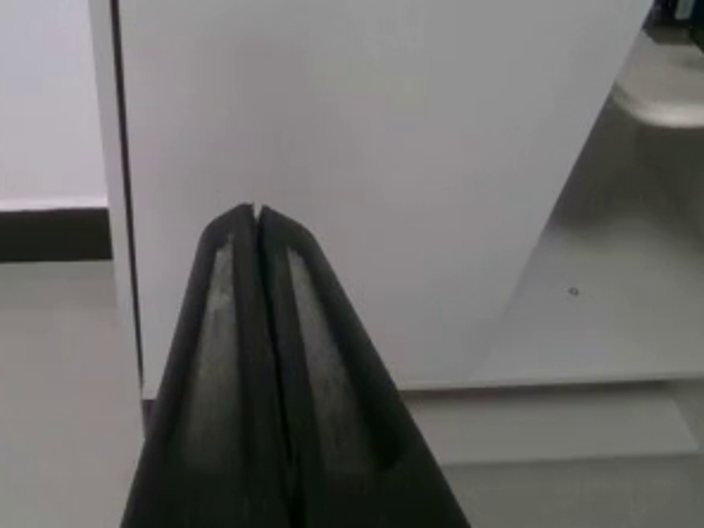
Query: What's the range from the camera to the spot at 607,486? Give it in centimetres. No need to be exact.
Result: about 68 centimetres
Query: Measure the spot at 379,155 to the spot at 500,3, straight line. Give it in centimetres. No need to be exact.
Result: about 9 centimetres
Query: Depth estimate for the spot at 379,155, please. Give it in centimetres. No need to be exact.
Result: about 38 centimetres
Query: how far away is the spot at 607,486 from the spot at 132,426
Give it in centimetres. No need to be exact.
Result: about 39 centimetres
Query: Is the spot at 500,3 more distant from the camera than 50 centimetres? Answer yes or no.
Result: no
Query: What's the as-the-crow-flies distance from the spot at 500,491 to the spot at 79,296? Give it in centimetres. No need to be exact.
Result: about 40 centimetres
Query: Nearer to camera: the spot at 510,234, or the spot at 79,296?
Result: the spot at 510,234
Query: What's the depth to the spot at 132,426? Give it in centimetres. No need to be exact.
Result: about 62 centimetres
